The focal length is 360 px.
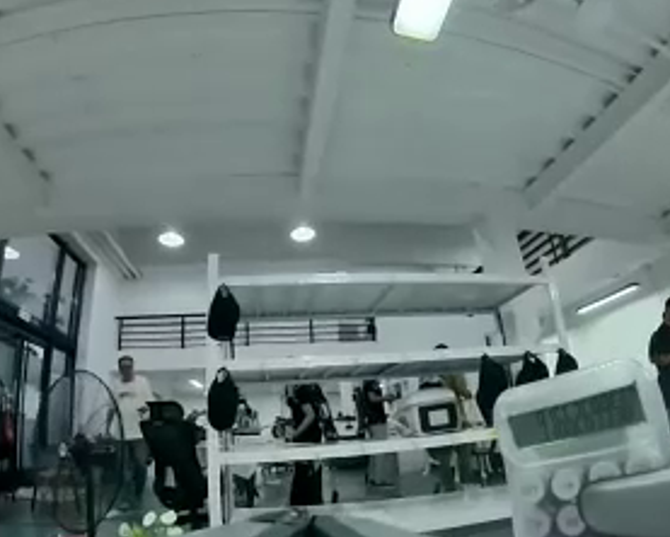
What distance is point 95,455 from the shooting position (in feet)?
4.541

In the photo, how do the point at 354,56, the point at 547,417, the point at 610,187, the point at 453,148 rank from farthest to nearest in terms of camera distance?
the point at 610,187
the point at 453,148
the point at 354,56
the point at 547,417

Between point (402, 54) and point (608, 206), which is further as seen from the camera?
point (608, 206)

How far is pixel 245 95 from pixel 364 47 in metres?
0.694

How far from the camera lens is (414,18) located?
4.438 feet

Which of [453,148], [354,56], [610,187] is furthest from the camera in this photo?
[610,187]

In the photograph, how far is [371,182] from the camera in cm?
281.7

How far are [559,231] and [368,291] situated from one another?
2.157 metres

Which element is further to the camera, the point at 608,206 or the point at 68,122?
the point at 608,206

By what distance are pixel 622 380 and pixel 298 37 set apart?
6.588ft

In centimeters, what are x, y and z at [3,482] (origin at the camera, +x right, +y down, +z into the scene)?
(-428.3, 255.3, 306.0)

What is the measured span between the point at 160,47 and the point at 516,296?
8.243 ft

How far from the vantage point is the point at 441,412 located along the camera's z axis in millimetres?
1793

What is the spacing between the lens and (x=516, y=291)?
2.197 m

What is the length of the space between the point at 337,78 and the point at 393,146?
2.754 feet

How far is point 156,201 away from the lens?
8.103 feet

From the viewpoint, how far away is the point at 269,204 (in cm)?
263.1

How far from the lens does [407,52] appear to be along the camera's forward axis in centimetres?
186.0

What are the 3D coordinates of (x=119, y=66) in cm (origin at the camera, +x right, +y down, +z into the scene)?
(-107.9, -110.2, 166.6)

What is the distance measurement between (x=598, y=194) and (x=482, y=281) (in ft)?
6.785

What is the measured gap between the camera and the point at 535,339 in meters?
2.357

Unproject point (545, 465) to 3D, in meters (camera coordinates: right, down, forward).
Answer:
(0.113, 0.098, 0.159)

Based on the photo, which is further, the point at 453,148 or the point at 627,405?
the point at 453,148
